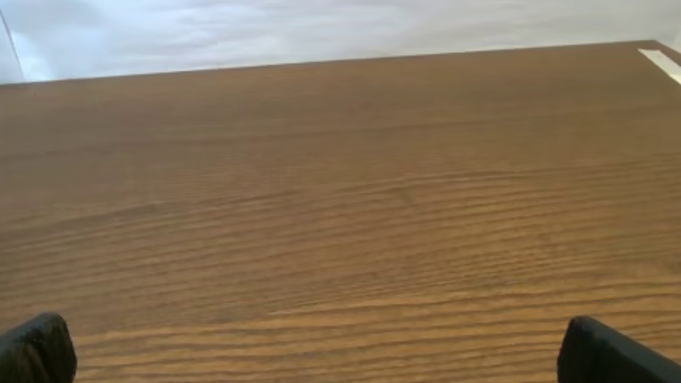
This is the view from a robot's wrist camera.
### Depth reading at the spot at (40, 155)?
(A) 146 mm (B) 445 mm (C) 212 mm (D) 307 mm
B

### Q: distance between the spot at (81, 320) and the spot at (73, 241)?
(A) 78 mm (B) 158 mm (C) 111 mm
A

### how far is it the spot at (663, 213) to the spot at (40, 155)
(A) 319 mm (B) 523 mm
B

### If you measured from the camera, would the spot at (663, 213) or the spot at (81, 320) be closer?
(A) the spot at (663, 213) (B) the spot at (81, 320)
B

